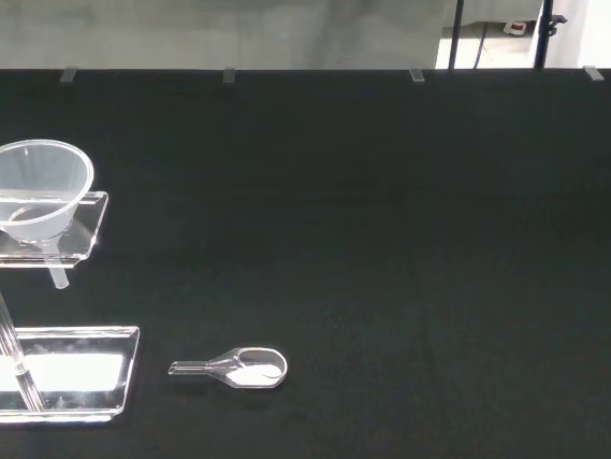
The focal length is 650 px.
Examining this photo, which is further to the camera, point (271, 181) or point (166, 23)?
point (166, 23)

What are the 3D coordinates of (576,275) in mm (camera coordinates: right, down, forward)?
(290, 50, 712)

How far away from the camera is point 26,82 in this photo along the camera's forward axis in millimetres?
998

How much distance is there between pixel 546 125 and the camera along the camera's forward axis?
944mm

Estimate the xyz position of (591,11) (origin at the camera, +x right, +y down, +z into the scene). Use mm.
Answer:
(755, -578, 1746)

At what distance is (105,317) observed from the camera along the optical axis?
0.65 metres

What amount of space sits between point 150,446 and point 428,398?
24.2 centimetres

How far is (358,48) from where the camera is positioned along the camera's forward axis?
48.43 inches

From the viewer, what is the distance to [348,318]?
65.6cm

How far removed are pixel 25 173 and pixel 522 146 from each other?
25.83 inches

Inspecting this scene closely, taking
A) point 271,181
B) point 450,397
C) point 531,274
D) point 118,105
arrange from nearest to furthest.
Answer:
point 450,397 < point 531,274 < point 271,181 < point 118,105

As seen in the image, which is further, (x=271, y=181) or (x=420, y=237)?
(x=271, y=181)

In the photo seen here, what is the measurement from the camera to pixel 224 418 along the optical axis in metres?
0.57

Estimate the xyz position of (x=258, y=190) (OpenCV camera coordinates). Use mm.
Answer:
(-59, -48, 812)

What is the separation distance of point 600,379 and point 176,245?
1.471ft

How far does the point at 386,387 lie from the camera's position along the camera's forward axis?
1.953 ft

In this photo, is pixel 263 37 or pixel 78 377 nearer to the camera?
pixel 78 377

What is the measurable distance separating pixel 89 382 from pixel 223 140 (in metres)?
0.41

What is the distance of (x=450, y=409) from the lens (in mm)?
581

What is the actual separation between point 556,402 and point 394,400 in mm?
144

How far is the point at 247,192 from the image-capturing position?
0.81m

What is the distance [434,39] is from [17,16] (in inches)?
29.83

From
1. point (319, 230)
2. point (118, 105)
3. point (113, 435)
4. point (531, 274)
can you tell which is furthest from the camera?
point (118, 105)
